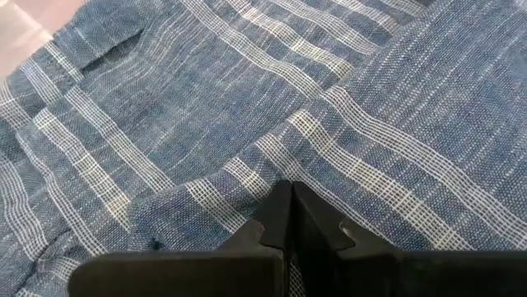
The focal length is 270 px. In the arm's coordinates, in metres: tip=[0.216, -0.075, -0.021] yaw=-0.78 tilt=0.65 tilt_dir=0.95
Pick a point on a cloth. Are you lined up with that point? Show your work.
Cloth: pixel (185, 101)
Spot straight below the gripper: (290, 197)
Gap right in the image ≈ -0.049 m
Gap up in the image ≈ 0.047 m
Image right, in the arm's axes = (cos(yaw), sin(yaw)) = (cos(-0.78), sin(-0.78)) = (0.711, -0.703)
Image up, in the arm's axes = (-sin(yaw), cos(yaw)) = (0.703, 0.711)
Move = gap right · image right + gap up · image up = -0.049 · (0.711, -0.703) + 0.047 · (0.703, 0.711) = (-0.002, 0.068) m
New position = tip + move = (0.216, -0.075) + (-0.002, 0.068) = (0.214, -0.007) m
Length of the move = √((-0.002)² + 0.068²) = 0.068 m
Lined up (within 0.02 m)? 0.068 ≥ 0.02, so no
